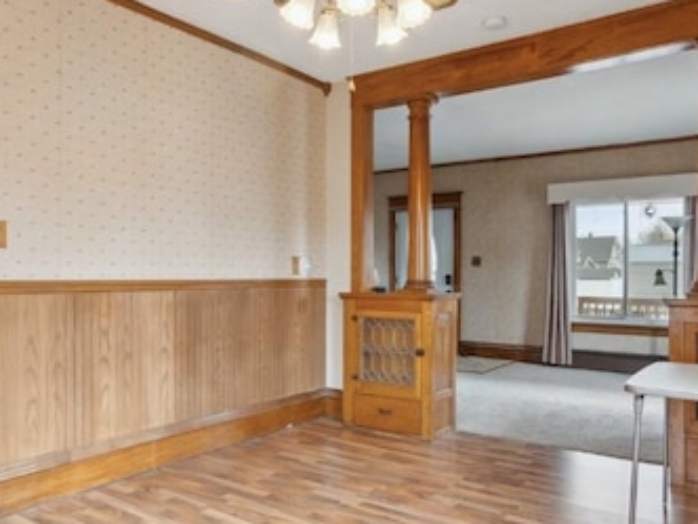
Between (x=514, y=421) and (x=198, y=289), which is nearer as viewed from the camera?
(x=198, y=289)

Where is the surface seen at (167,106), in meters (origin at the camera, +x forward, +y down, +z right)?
(3.63, -0.94, -1.11)

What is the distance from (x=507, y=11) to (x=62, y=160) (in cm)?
262

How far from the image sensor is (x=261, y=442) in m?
4.05

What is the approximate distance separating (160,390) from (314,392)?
1.51 metres

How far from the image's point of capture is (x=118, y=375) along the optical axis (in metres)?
3.31

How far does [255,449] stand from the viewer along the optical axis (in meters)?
3.90

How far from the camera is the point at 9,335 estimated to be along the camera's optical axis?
282cm

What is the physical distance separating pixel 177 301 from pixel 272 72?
6.15 ft

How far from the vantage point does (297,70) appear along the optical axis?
15.1ft

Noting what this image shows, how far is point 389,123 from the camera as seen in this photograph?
20.7ft

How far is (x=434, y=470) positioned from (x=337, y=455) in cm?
63

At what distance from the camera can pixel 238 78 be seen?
416 cm

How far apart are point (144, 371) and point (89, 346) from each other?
1.29 ft

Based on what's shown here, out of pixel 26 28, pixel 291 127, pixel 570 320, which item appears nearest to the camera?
pixel 26 28

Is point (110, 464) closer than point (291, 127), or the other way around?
point (110, 464)

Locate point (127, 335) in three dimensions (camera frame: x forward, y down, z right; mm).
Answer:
(3359, 419, -1263)

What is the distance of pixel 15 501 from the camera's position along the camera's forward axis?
9.21ft

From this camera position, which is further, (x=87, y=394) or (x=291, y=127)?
(x=291, y=127)

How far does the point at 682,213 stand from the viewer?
722cm

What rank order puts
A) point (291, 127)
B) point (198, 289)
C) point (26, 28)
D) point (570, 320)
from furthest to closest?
point (570, 320), point (291, 127), point (198, 289), point (26, 28)

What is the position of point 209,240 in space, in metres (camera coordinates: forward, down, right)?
(3.94, -0.14, -0.93)

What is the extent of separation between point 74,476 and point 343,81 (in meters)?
3.41
